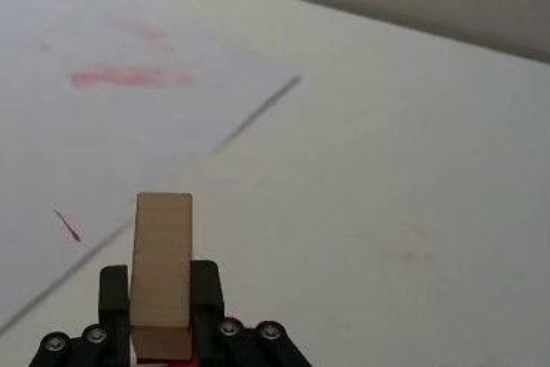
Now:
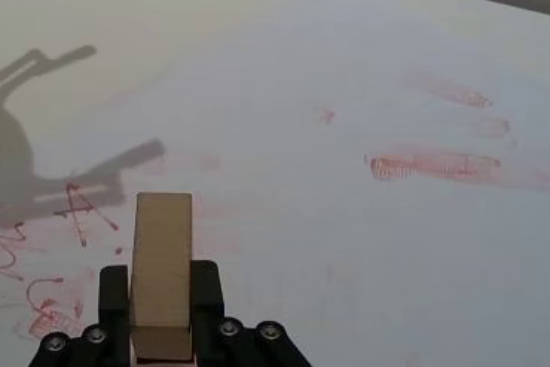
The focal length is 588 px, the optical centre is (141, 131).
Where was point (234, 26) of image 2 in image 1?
out of view
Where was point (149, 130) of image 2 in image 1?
out of view
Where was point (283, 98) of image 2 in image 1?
[14, 37]
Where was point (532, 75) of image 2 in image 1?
[198, 17]
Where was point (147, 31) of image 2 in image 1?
out of view
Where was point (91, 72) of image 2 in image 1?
out of view
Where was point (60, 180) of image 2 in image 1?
out of view
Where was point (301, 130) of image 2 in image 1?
[25, 58]
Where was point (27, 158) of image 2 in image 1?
out of view
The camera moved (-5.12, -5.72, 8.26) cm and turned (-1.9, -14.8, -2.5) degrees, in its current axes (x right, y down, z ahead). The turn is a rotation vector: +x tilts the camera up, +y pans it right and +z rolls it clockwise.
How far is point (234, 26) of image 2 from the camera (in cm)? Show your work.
Match in image 1: out of view, so can't triangulate
Depth by eye: about 33.7 cm
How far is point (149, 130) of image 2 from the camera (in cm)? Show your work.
Match in image 1: out of view, so can't triangulate
Depth by eye: about 29.0 cm
